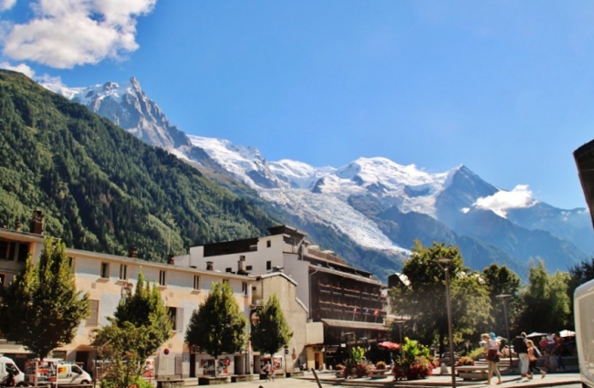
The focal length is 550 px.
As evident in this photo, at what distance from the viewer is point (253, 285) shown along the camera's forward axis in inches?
2388

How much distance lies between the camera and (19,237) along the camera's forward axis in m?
41.2

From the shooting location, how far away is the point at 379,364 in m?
38.6

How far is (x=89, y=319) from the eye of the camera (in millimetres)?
42899

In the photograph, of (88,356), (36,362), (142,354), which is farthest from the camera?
(88,356)

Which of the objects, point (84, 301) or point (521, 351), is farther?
point (84, 301)

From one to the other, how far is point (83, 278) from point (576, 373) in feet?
113

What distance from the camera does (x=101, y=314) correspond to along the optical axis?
4382 centimetres

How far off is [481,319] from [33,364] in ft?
117

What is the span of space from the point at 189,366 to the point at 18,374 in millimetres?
20581

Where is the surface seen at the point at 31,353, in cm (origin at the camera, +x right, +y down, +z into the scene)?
(-1889, 1137, 3862)

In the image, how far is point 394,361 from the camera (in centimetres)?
3054

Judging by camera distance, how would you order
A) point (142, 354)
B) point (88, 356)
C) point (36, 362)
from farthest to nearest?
point (88, 356), point (142, 354), point (36, 362)

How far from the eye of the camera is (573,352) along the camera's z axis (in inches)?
1510

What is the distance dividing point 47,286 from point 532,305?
52558 millimetres

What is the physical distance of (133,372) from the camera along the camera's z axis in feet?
54.5

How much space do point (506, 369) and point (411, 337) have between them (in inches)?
838

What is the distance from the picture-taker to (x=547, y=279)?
212 feet

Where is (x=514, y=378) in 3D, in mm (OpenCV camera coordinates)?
(10230, 8691, 26104)

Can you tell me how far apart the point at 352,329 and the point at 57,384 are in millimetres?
52270

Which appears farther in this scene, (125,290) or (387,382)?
(125,290)

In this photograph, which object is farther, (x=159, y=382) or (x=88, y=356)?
(x=88, y=356)

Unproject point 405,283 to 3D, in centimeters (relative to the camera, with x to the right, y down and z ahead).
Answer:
(1067, 880, 5423)
